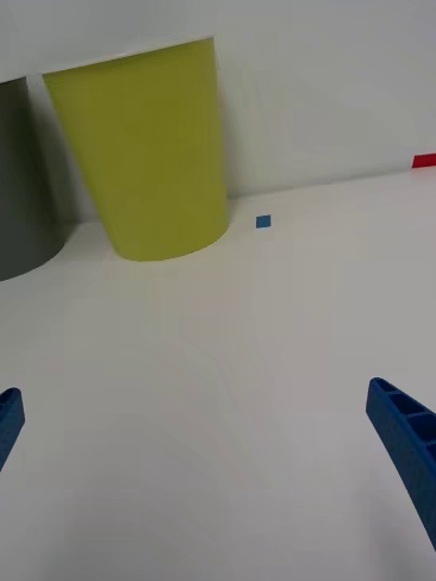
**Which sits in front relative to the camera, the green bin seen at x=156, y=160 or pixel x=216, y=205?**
green bin seen at x=156, y=160

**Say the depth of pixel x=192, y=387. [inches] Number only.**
14.1

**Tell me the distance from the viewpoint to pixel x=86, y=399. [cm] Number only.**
36.5

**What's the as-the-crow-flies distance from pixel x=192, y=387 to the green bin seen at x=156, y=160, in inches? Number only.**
9.8

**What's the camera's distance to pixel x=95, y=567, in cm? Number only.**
25.2

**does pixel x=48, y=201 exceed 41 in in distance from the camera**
No

